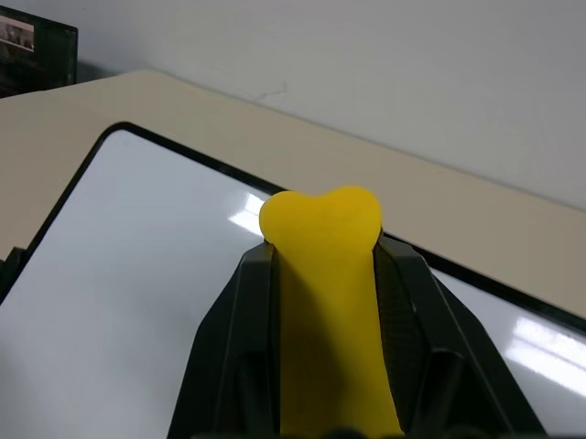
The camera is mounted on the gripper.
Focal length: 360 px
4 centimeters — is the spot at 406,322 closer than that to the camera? no
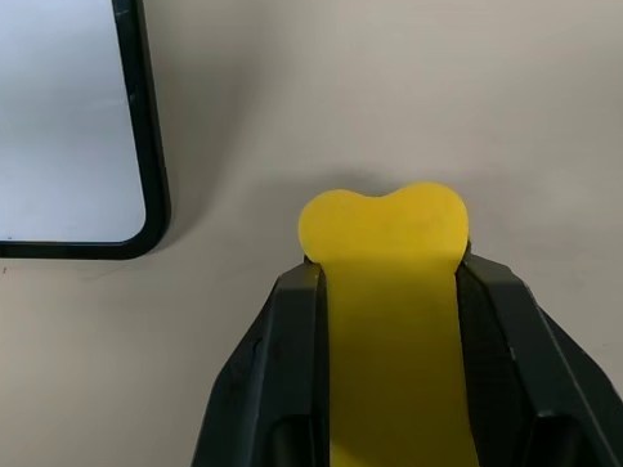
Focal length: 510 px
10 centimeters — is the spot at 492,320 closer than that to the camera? yes
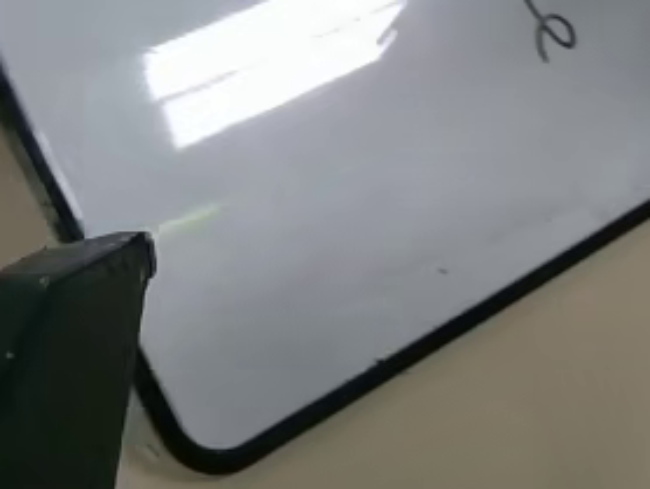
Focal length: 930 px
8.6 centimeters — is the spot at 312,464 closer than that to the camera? no
